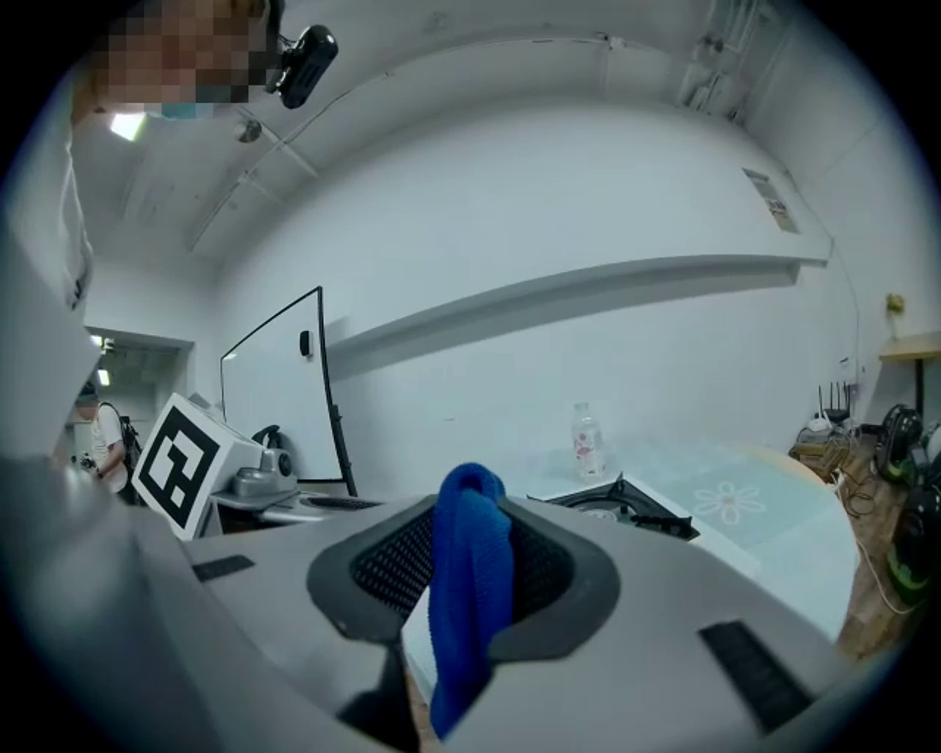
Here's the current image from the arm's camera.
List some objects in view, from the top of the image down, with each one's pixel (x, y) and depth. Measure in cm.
1. whiteboard: [265, 378], 92.3 cm
2. clear plastic bottle: [587, 437], 54.6 cm
3. black gas stove: [621, 502], 30.0 cm

